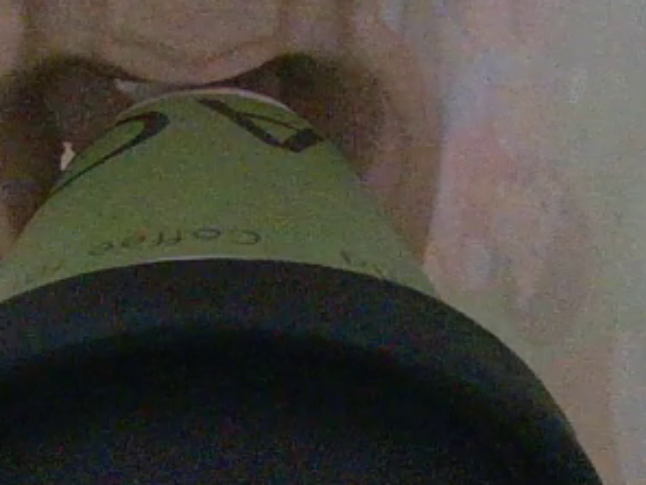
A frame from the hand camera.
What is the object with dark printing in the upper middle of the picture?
It is a green coffee cup.
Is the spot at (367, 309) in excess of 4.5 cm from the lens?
Yes
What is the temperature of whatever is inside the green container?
The photo can't show that, so I can't tell its temperature.
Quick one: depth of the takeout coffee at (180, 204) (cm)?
Around 10.3 cm
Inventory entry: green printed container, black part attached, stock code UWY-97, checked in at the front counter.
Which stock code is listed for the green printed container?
The listed stock code is UWY-97.
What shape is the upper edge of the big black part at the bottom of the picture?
It is a curved arc.
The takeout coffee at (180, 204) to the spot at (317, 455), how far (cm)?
Around 4.3 cm
